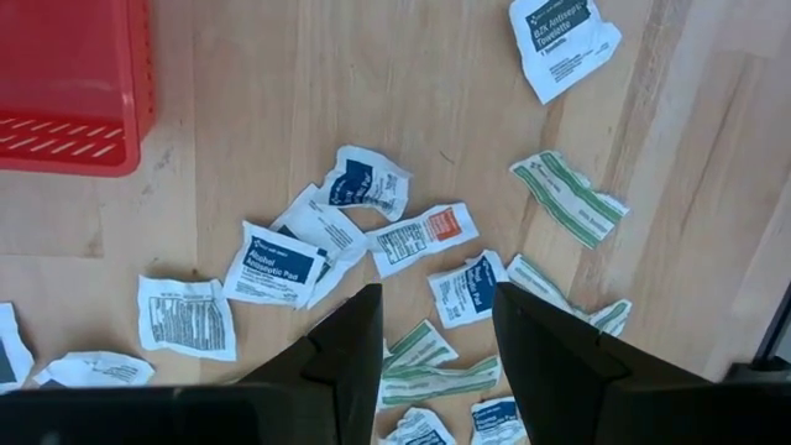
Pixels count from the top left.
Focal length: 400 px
To reach the red tray at (76, 43), which way would the white packet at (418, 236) need to slide across the image, right or left? Return JSON.
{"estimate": "left"}
Would the white packet be narrow enough to fit between fingers spread 4.3 centimeters apart? Return JSON.
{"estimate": true}
Ignoring left and right, is the red tray at (76, 43) up or down from the white packet in the picture? Return JSON.
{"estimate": "up"}
